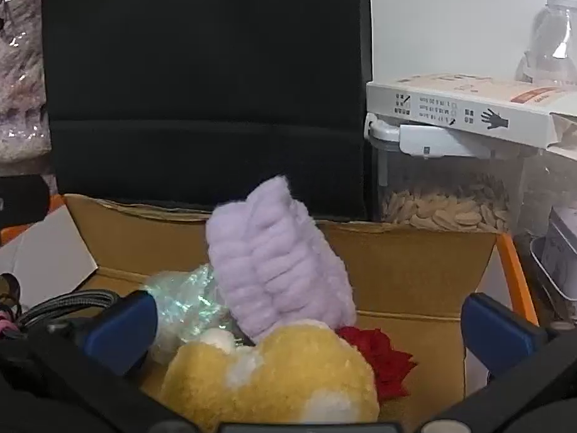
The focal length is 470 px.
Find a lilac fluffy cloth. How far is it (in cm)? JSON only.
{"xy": [272, 260], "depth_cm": 23.9}
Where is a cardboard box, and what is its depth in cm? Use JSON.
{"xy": [552, 119], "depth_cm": 22.8}
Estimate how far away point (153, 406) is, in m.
0.062
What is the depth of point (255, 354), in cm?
17.9
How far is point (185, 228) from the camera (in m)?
0.321
